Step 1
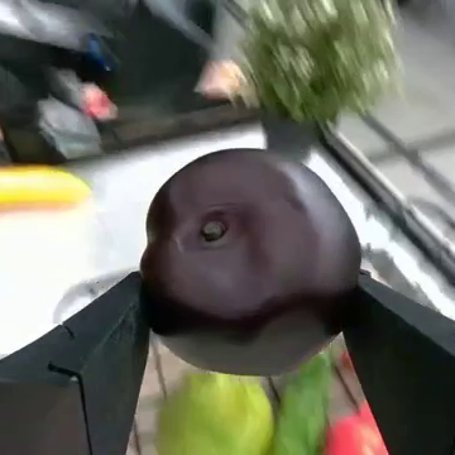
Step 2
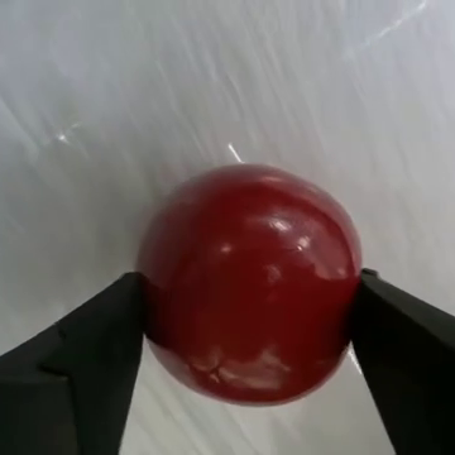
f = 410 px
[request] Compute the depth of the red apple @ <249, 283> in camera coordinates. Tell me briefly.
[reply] About 8.9 cm from the camera.
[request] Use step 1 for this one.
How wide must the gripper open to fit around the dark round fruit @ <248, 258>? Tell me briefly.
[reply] Looks like 5.1 cm.
